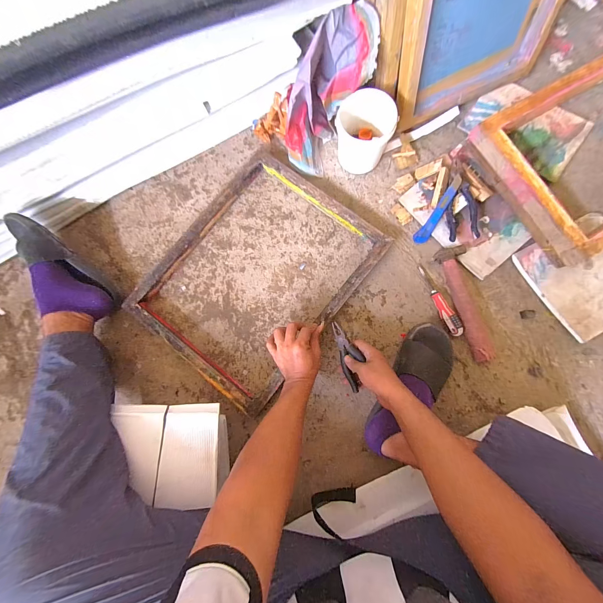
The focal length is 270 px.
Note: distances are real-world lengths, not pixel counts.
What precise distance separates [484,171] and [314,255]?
443 millimetres

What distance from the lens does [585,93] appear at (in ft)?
2.17

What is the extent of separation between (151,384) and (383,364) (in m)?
0.52

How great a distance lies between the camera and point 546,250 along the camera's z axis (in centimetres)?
59.5

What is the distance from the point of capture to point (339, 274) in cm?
64.6

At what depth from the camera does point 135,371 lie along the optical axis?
622mm

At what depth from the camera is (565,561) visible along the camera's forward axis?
0.27m

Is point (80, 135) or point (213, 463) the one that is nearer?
point (213, 463)

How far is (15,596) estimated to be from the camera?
1.042 ft

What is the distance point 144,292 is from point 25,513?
0.40 meters

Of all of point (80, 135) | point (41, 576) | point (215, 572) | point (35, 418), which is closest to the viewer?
point (215, 572)

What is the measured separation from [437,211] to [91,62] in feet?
2.33

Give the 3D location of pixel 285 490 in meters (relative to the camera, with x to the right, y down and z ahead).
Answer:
(-0.022, 0.257, 0.366)

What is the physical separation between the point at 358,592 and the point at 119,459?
40.3 centimetres

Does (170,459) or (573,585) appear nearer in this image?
(573,585)

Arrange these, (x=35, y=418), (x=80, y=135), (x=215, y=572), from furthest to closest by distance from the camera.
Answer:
(x=80, y=135) > (x=35, y=418) > (x=215, y=572)

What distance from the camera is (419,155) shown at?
66.8 centimetres

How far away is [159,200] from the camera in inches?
26.61

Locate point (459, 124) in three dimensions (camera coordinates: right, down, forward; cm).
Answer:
(38.8, -43.5, 66.0)

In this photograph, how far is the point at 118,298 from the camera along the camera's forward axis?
0.63 metres

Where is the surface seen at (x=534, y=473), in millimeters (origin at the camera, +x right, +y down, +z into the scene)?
(323, 238, 373)

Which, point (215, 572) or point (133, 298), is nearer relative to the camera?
point (215, 572)

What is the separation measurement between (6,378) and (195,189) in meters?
0.61
